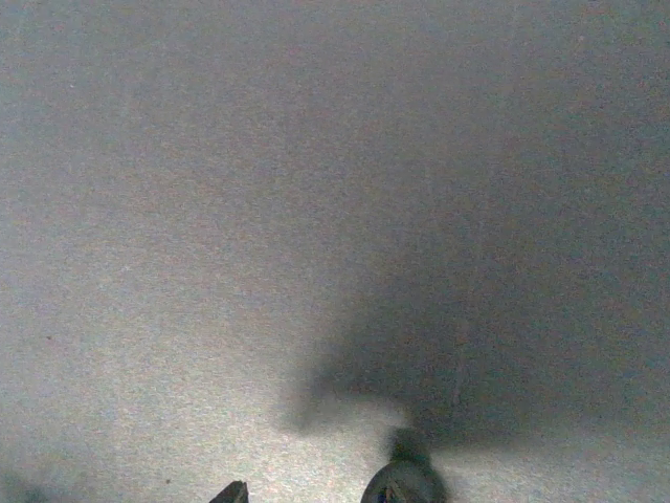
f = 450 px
Question: How far from pixel (x=114, y=157) is pixel (x=305, y=200) in cm? Write numbers in words.
Answer: Six centimetres.

Question: For the log: distance between pixel (x=536, y=366) and pixel (x=17, y=78) in cm? Write numbers in words.
Answer: Eighteen centimetres.

Question: For the log: distance between pixel (x=501, y=373) and pixel (x=186, y=354) in cm? Write numbers in words.
Answer: Nine centimetres.

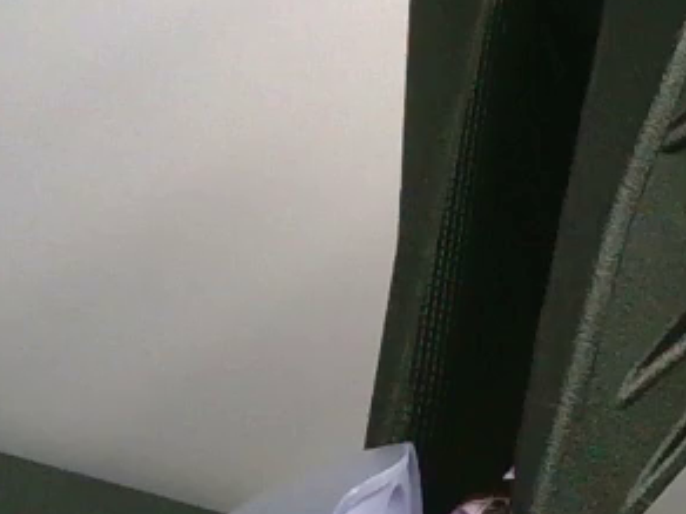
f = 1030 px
Question: How far from pixel (x=377, y=205) is pixel (x=43, y=203) in cm? Write numbers in words.
Answer: Twenty-five centimetres.

Question: For the log: distance between pixel (x=283, y=170) and pixel (x=635, y=275) in cm? Write numbers in words.
Answer: Sixty-two centimetres.

Question: For the log: distance between pixel (x=27, y=113) and pixel (x=633, y=52) in cm? Write numbers in words.
Answer: Seventy-one centimetres.

